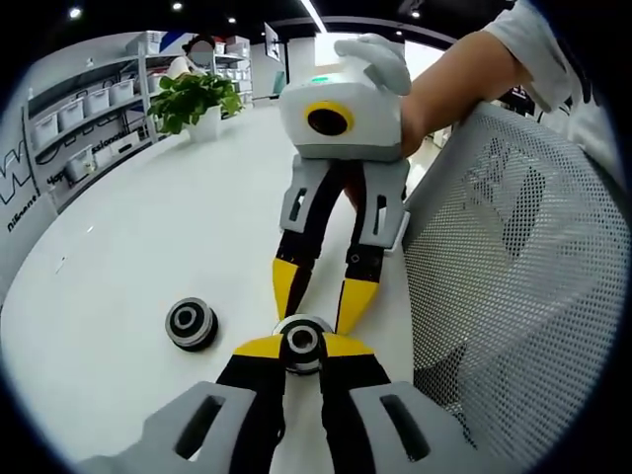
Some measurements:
Measured from the camera, the wheel near <301, 339> is 13.1 cm away.
The z-distance from the camera to the spot at <287, 108> is 9.9 cm.
The difference in camera distance, the spot at <467, 288> minus the spot at <308, 408>, is 4.5 cm.
Relative to the camera, the spot at <260, 102> sits at a depth of 167.4 cm.
Depth comparison of the spot at <283, 322> and the spot at <298, 167>: the farther is the spot at <298, 167>.
The real-world distance between the wheel near <301, 339> and the spot at <287, 108> is approximately 14.4 cm.
A straight line from the spot at <251, 118> to the spot at <308, 408> would be 122.8 cm long.
Seen from the camera, the spot at <251, 118> lies at a depth of 98.4 cm.
